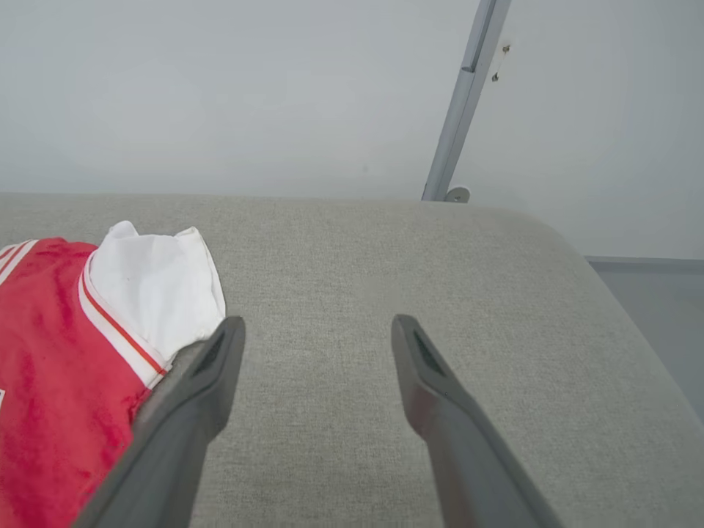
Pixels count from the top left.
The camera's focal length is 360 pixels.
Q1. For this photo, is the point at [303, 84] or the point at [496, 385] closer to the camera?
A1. point at [496, 385]

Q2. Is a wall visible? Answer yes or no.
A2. Yes

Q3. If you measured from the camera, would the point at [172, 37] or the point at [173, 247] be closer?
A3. point at [173, 247]

